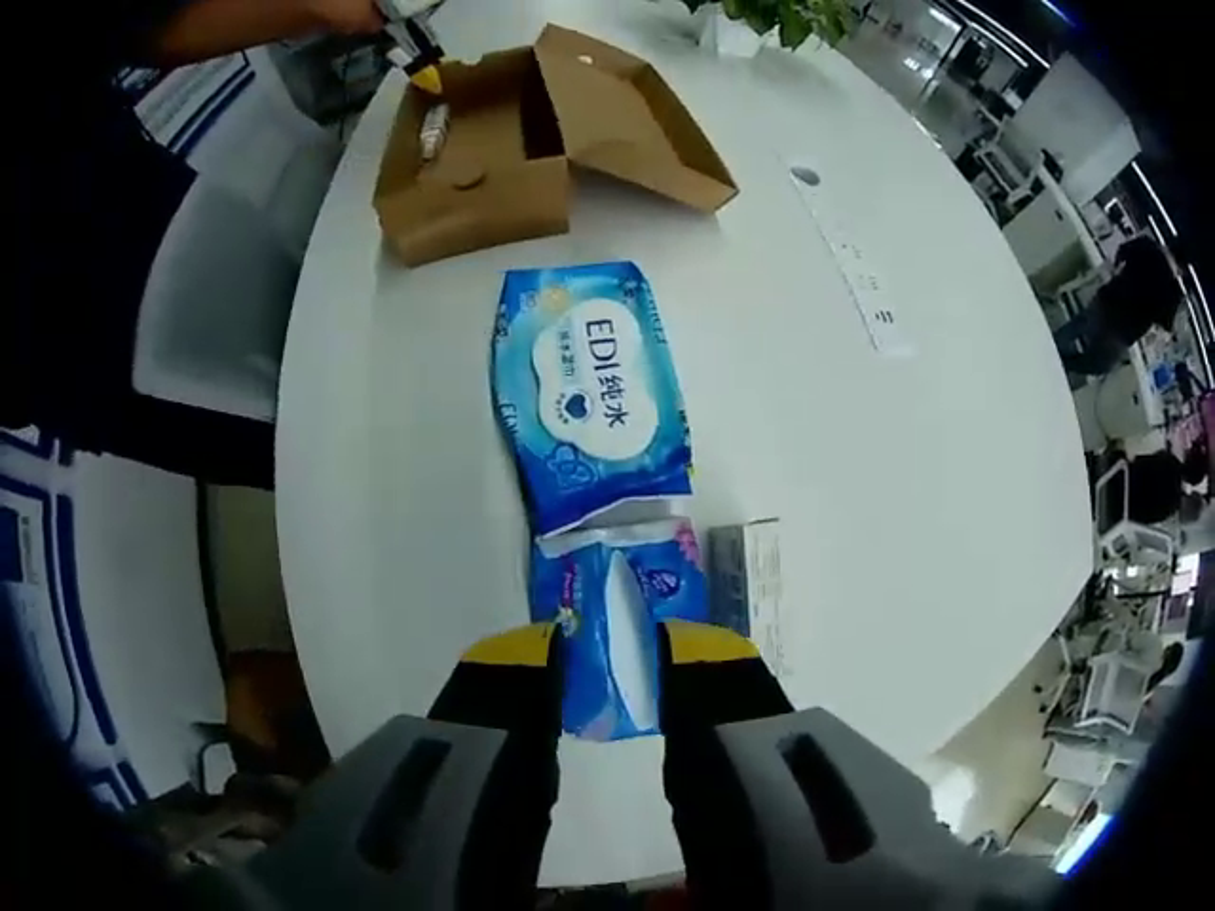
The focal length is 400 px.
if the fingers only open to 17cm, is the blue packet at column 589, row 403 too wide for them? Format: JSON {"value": false}
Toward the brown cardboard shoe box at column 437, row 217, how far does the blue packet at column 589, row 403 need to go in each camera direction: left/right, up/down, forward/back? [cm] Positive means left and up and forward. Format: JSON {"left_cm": 12.2, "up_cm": 15.2, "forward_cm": 0.4}
